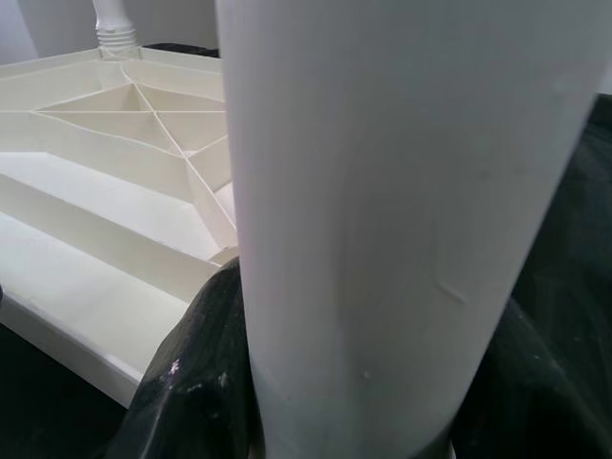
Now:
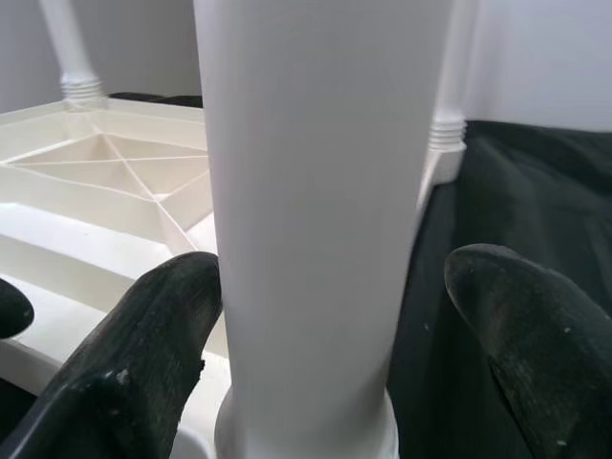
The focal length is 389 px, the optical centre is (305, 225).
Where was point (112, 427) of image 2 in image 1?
on the gripper
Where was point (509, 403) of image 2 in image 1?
on the gripper
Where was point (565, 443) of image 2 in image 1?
on the gripper
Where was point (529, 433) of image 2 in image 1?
on the gripper
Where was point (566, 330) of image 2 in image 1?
on the gripper
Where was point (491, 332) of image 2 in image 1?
on the gripper
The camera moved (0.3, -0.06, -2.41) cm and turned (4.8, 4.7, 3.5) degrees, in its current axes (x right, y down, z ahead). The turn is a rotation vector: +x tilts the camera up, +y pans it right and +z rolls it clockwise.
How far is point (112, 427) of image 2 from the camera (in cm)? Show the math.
Match in image 1: it moves with the camera, so can't triangulate
Depth ≈ 5.7 cm
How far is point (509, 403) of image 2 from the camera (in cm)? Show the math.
Match in image 1: it moves with the camera, so can't triangulate
Depth ≈ 7.5 cm
